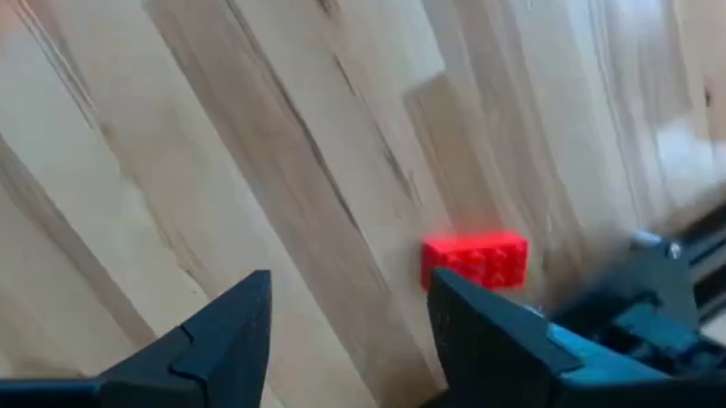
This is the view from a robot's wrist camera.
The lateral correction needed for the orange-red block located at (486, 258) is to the right.
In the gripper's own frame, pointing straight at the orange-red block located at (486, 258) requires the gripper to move down.
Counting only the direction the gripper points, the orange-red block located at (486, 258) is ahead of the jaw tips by 6.0 in.
